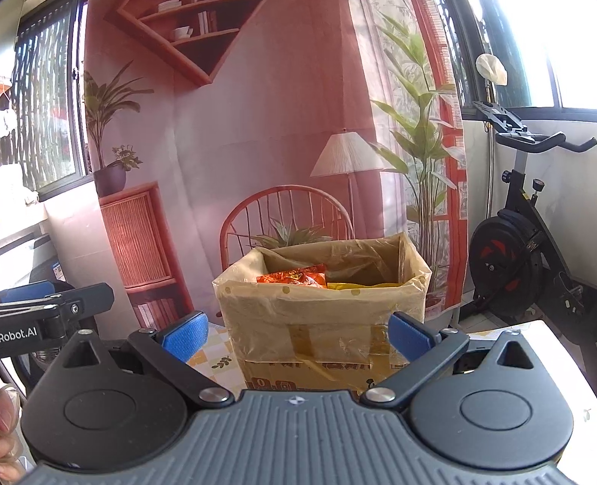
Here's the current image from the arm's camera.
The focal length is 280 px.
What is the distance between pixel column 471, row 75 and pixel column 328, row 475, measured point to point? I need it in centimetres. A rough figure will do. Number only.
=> 188
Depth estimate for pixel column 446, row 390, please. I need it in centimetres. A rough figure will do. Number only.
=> 5
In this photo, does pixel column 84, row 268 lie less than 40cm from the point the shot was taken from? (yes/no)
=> no
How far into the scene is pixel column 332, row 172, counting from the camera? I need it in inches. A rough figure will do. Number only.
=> 32
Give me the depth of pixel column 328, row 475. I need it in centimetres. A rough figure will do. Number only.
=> 3
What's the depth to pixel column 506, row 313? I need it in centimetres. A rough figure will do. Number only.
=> 104
